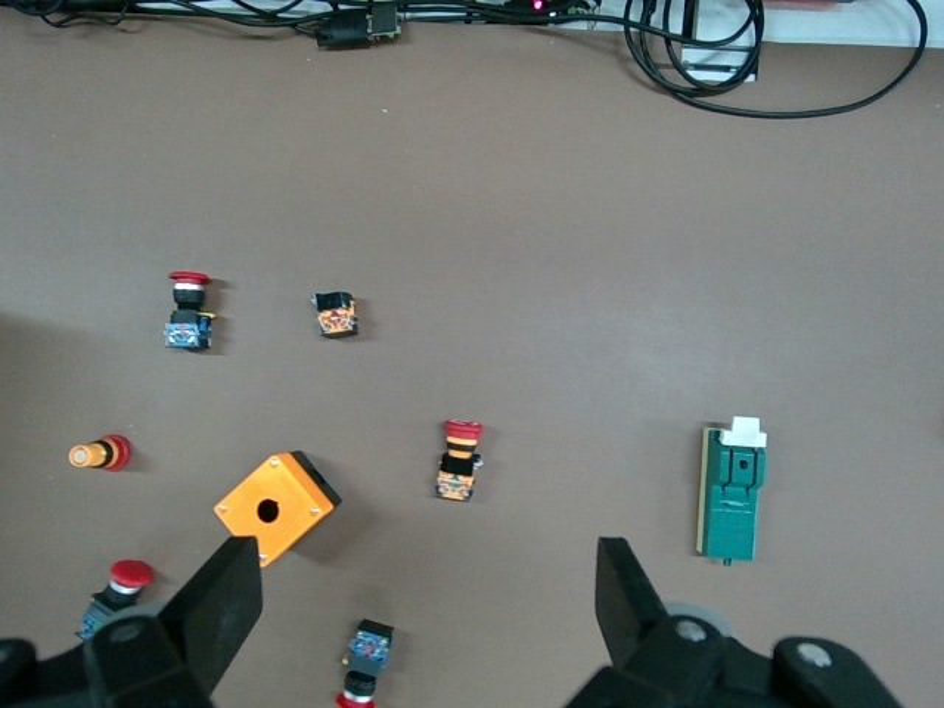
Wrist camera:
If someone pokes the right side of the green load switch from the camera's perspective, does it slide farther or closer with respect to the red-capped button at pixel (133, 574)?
closer
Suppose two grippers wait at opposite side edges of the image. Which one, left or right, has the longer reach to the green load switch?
left
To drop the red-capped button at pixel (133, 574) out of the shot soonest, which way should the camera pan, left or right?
right
